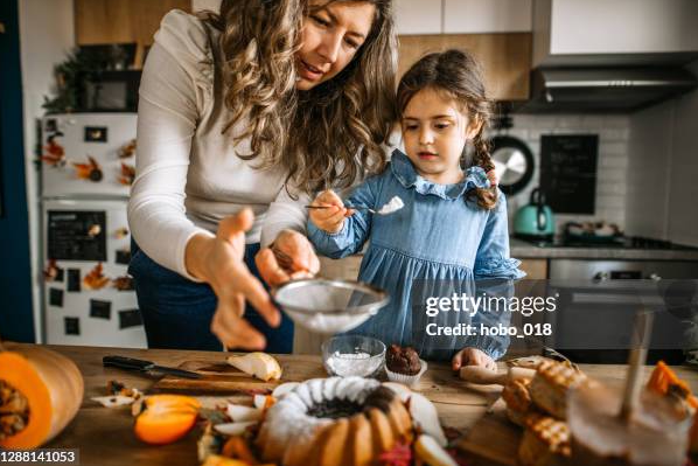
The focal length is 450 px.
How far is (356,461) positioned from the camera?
594 millimetres

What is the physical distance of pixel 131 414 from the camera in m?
0.81

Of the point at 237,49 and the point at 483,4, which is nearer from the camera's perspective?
the point at 237,49

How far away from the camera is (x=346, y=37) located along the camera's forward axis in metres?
1.15

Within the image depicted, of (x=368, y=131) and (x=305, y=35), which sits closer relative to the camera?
(x=305, y=35)

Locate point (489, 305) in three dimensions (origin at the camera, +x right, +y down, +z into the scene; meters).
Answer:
(0.33, 0.17, 1.05)

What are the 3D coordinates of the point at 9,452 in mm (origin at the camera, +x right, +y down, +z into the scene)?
(-504, 326, 672)

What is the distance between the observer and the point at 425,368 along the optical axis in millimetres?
957

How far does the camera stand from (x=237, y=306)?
59cm

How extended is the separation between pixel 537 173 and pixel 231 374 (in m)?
2.76

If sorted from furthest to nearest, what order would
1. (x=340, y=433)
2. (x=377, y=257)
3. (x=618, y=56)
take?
(x=618, y=56)
(x=377, y=257)
(x=340, y=433)

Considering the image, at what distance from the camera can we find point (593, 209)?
3089mm

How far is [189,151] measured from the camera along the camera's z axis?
111cm

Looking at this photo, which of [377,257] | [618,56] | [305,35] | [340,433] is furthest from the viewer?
[618,56]

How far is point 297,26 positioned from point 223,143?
359mm

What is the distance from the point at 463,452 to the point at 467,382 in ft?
0.94

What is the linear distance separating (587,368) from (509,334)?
204mm

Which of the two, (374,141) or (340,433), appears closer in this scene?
(340,433)

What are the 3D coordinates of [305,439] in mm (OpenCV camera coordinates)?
(-60, 281, 615)

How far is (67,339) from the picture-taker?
2.88 m

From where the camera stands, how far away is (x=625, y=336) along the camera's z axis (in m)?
1.18

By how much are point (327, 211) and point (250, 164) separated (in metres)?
0.39

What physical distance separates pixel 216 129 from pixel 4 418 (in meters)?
0.77
